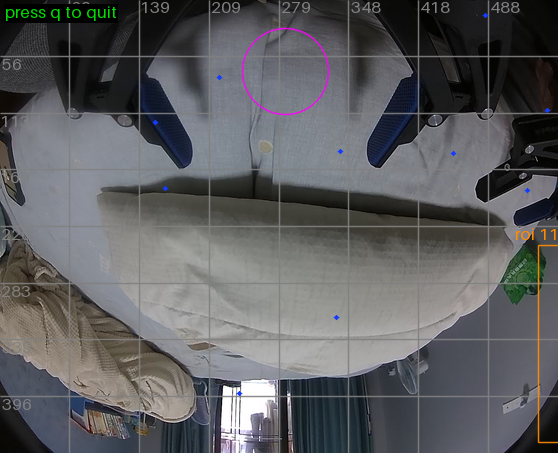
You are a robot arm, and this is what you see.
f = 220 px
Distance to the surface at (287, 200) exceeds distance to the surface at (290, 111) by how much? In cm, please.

4.8 cm

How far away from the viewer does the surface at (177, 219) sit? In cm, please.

15.2 cm

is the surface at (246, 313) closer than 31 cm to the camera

Yes

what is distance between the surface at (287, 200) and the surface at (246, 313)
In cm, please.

10.1 cm

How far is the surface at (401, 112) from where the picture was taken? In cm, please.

6.6 cm

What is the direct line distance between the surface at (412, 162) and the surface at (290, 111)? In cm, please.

11.1 cm

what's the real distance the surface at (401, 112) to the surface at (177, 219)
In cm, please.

15.7 cm

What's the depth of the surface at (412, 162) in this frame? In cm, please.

15.3 cm

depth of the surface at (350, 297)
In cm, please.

15.2 cm

